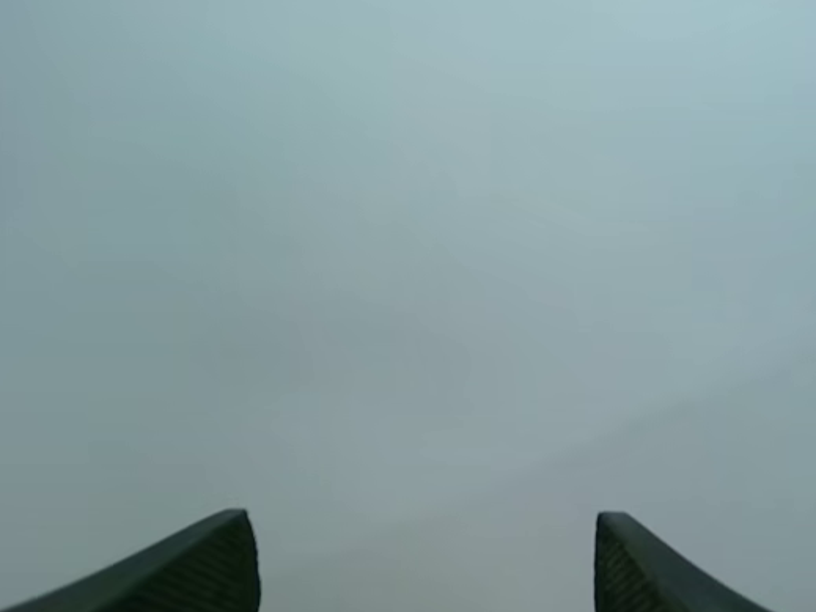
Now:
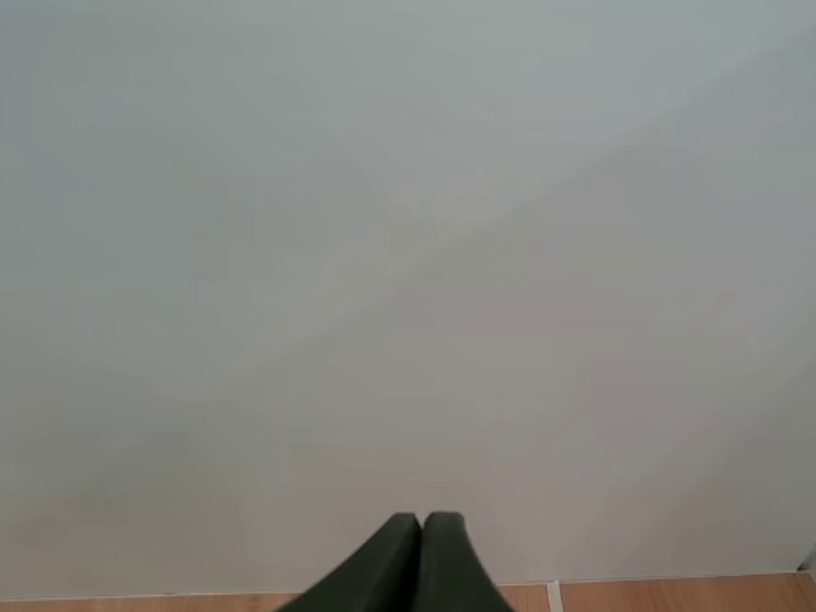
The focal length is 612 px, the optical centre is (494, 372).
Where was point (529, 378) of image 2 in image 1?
[563, 606]
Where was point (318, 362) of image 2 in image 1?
[354, 566]
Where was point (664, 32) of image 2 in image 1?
[723, 313]
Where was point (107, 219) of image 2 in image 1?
[189, 413]
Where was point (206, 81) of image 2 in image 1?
[311, 311]
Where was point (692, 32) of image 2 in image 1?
[749, 315]
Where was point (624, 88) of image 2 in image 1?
[684, 355]
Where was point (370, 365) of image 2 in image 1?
[405, 575]
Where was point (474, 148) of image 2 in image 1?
[540, 390]
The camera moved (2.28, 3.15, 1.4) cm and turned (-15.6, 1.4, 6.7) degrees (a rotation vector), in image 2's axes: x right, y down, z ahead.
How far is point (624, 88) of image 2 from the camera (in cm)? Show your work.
Match in image 1: (684, 355)
Lens distortion: small
Without the rotation = (684, 355) rotated by (15.6, -1.4, -6.7) degrees = (663, 161)
Parallax in y = 161 - 88 = 73 px
Pixels from centre = 161 - 372 = -211 px
Depth = (focal length * move down - pixels from centre * move ahead) / parallax = (612 * 3.15 - (-211) * 1.4) / 73 = (1927.8 - (-295.4)) / 73 = 2223.2 / 73 = 30.5 cm
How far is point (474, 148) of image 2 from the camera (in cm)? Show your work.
Match in image 1: (540, 390)
Lens distortion: small
Without the rotation = (540, 390) rotated by (15.6, -1.4, -6.7) degrees = (518, 216)
Parallax in y = 216 - 148 = 68 px
Pixels from centre = 216 - 372 = -156 px
Depth = (focal length * move down - pixels from centre * move ahead) / parallax = (612 * 3.15 - (-156) * 1.4) / 68 = (1927.8 - (-218.4)) / 68 = 2146.2 / 68 = 31.6 cm
